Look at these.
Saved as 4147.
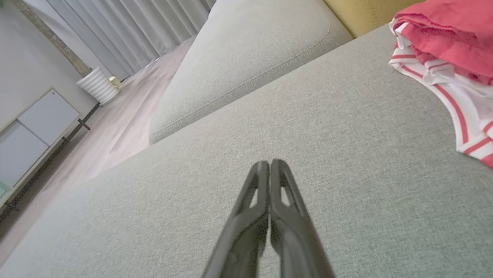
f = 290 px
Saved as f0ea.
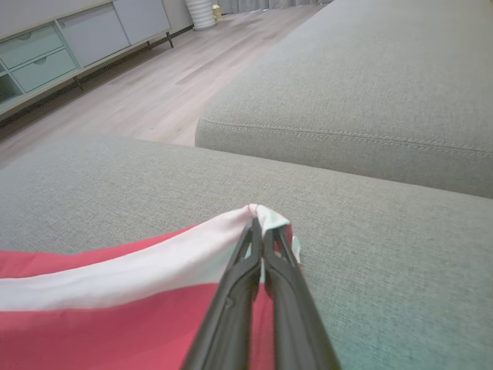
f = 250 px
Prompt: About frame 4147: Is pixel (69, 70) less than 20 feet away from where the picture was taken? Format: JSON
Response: {"result": true}

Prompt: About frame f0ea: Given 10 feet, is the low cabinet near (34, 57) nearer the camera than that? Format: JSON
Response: {"result": true}

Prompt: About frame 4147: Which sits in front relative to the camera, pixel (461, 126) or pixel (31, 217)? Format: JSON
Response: {"result": "pixel (461, 126)"}

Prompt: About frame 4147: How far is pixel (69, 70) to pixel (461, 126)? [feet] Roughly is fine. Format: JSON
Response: {"result_ft": 13}

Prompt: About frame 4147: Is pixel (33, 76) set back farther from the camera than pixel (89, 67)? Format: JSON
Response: {"result": false}

